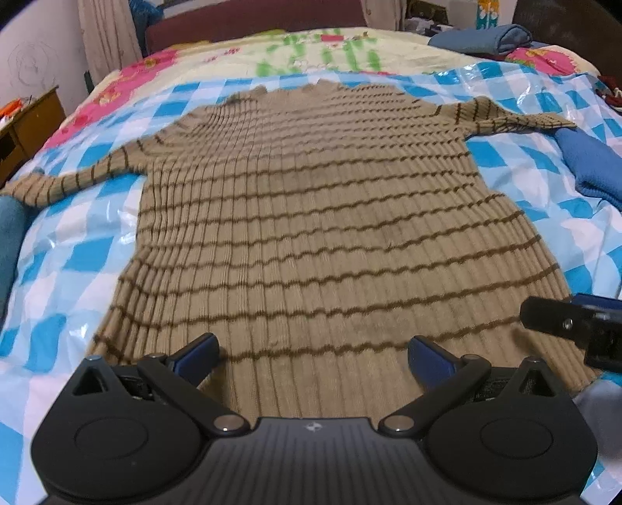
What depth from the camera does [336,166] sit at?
0.885 ft

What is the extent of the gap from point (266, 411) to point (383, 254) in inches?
5.25

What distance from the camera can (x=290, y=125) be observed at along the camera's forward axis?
0.336 metres

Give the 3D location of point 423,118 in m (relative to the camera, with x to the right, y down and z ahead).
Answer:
(0.149, -0.202, 0.333)

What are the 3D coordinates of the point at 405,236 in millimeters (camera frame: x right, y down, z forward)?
(70, -24, 214)

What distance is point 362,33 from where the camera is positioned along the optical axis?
810 mm

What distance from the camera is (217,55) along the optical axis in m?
0.760

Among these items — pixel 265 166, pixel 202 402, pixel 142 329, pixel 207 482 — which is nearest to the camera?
pixel 207 482

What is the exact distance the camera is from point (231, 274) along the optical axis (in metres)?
0.199

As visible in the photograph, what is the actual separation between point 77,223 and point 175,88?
15.59 inches

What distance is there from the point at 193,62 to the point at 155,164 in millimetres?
751

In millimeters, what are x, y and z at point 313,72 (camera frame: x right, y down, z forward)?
(0, -415, 511)

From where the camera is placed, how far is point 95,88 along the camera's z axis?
0.800 meters

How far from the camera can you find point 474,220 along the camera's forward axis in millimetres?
208

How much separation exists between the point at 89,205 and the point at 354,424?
35.6 centimetres

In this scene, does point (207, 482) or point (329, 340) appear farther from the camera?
point (329, 340)

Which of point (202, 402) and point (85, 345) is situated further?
point (85, 345)

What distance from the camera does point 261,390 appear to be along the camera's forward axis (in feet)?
0.456

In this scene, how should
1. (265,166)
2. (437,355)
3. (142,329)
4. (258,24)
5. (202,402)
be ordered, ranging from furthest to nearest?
(258,24) → (265,166) → (142,329) → (437,355) → (202,402)

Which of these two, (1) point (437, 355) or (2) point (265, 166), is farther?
(2) point (265, 166)

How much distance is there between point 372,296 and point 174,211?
0.646 ft

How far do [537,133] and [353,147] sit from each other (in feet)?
1.160

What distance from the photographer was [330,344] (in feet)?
0.515
